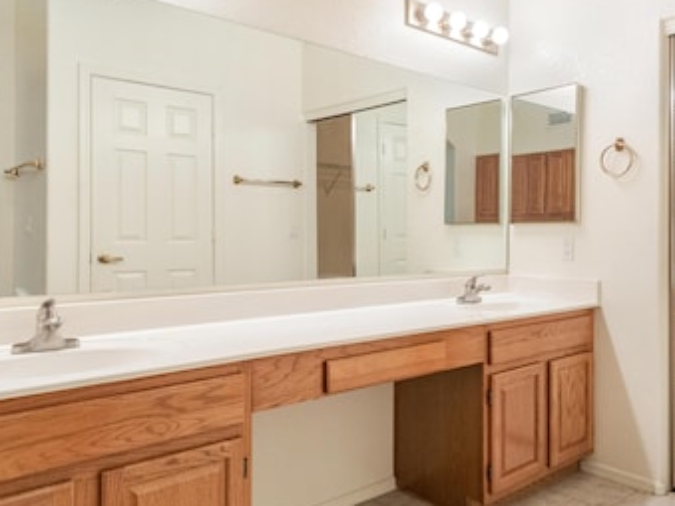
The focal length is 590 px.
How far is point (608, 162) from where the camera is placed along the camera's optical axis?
251 cm

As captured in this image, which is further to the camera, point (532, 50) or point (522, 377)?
point (532, 50)

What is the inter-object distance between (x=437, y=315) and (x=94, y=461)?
1245mm

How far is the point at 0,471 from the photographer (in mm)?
1309

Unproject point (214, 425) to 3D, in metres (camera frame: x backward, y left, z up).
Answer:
(-1.56, 0.30, -0.44)

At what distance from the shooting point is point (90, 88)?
6.52 ft

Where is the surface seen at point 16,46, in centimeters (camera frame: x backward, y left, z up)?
(-192, 89, 59)

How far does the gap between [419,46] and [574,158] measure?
89cm

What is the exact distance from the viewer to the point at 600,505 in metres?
2.26

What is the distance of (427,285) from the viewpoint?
106 inches

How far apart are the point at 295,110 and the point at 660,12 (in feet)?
5.18

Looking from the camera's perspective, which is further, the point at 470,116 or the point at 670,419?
the point at 470,116

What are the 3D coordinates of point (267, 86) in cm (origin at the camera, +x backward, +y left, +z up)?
(-228, 24, 61)

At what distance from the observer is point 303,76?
235cm

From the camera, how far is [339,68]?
2.45 meters

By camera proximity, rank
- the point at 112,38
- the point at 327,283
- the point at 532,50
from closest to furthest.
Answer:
the point at 112,38, the point at 327,283, the point at 532,50

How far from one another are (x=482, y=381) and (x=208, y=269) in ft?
3.52

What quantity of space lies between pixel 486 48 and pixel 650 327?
157 cm

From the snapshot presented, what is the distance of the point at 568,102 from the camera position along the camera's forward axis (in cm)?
267

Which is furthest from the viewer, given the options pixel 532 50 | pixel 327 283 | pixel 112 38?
pixel 532 50

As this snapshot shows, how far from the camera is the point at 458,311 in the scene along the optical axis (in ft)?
7.66

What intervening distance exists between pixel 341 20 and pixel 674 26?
54.9 inches

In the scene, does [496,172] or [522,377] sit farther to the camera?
[496,172]
